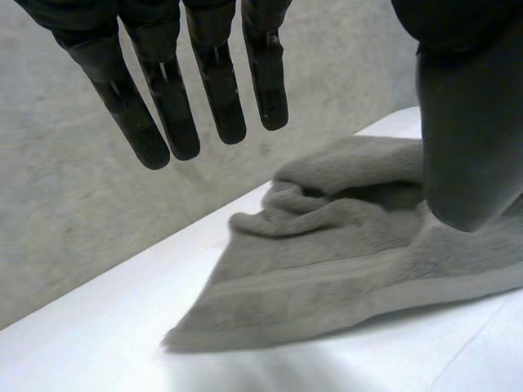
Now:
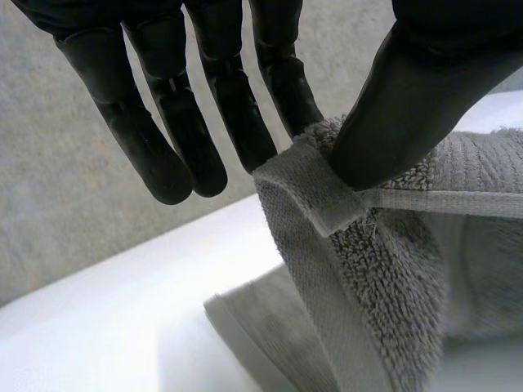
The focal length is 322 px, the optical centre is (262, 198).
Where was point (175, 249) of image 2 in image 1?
[87, 305]
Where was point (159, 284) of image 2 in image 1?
[58, 355]
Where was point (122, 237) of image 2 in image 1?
[31, 295]
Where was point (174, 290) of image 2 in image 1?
[70, 362]
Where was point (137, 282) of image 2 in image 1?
[36, 354]
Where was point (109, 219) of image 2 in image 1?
[13, 278]
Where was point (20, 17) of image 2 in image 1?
out of view
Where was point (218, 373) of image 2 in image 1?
out of view
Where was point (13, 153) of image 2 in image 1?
out of view
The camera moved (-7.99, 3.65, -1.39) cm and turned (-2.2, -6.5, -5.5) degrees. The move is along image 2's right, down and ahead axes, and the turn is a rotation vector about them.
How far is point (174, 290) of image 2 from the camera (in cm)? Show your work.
Match in image 1: (70, 362)
Lens distortion: small
Corrected for the turn = (70, 362) rotated by (2.2, 6.5, 5.5) degrees = (106, 322)
Disparity in x = 106 - 174 = -68 px
Pixels from centre = 106 - 262 = -156 px
Depth = (focal length × move right - pixels from centre × move ahead) / disparity = (322 × (-7.99) - (-156) × (-1.39)) / (-68) = (-2572.78 - 216.84) / (-68) = -2789.62 / (-68) = 41.0 cm
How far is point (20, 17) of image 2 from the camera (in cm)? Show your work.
Match in image 1: out of view, so can't triangulate
Estimated depth ≈ 50.0 cm
